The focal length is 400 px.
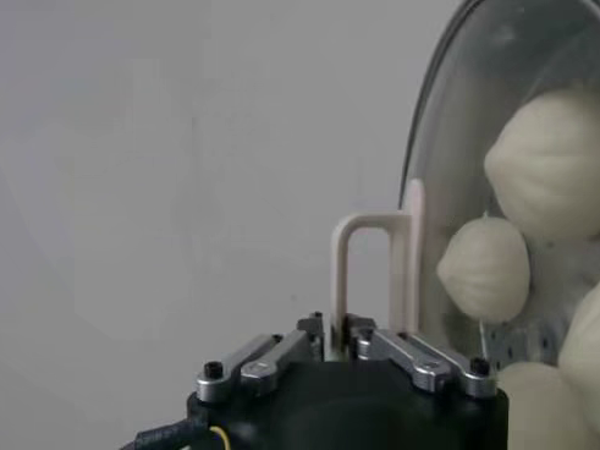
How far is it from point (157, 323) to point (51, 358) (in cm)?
15.8

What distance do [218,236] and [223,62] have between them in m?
0.23

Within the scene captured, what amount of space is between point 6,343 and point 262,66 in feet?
1.69

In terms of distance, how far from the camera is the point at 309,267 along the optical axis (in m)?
0.54

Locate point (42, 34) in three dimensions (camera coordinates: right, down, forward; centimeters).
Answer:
(-34.3, -25.2, 54.4)

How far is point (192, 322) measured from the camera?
55.0 centimetres

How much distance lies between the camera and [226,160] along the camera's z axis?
0.54 metres

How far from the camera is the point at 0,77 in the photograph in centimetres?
54.8

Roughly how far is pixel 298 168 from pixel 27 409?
1.662 ft

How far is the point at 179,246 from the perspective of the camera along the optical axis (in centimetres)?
54.6

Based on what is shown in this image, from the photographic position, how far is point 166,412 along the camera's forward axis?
558 mm

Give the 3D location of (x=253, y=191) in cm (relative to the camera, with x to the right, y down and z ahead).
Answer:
(-6.1, -4.4, 53.8)

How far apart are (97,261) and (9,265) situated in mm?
124

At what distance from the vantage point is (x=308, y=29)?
0.53m

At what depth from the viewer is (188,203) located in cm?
54.3

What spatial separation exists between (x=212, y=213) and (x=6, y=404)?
39.7 cm

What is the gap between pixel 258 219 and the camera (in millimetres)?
540

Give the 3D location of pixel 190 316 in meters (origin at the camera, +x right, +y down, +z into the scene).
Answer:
(-0.149, 0.124, 0.549)
